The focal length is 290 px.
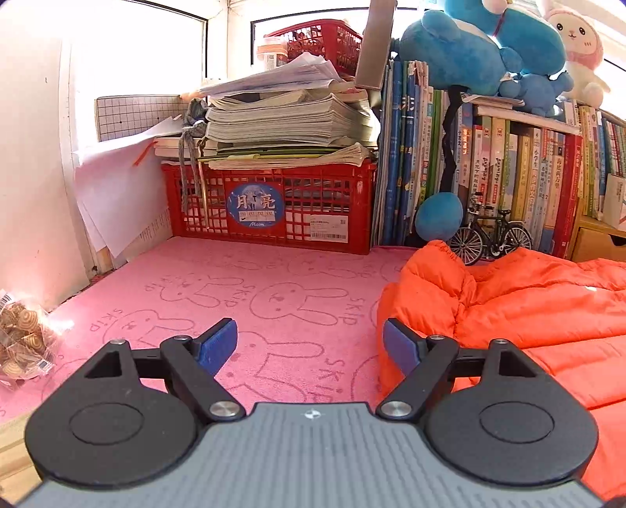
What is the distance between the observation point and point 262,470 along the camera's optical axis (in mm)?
41

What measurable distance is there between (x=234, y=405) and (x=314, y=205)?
0.384 m

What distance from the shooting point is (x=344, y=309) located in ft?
0.986

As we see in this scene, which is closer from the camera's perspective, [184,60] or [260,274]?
[260,274]

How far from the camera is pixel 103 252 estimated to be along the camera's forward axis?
37.3 cm

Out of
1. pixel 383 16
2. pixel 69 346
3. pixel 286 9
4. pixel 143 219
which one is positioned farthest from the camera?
pixel 286 9

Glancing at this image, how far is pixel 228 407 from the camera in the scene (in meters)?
0.060

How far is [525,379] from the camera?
0.190ft

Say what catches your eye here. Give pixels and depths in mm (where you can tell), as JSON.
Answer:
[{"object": "pink rabbit-print cloth", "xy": [243, 289], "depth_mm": 337}, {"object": "small model bicycle", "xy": [489, 235]}, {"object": "red crate", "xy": [270, 207], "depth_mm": 453}, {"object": "orange puffer jacket", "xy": [528, 309]}]

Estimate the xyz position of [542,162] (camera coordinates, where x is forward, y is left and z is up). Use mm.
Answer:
(347, -373, 147)

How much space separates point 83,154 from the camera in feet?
0.988

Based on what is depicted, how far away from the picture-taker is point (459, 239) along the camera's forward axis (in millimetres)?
397

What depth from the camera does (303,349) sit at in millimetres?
245

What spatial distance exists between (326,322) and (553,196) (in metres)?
0.432

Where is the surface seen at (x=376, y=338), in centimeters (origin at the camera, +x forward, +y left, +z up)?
(25.4, -5.8, -7.7)

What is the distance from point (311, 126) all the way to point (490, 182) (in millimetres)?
291

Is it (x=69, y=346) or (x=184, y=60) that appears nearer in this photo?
(x=69, y=346)

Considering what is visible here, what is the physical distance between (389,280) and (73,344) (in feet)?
1.244
